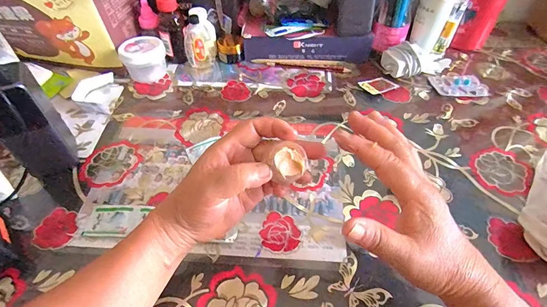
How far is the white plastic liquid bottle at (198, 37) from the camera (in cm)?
54.4
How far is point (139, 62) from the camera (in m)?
0.505
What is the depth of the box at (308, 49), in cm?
55.8
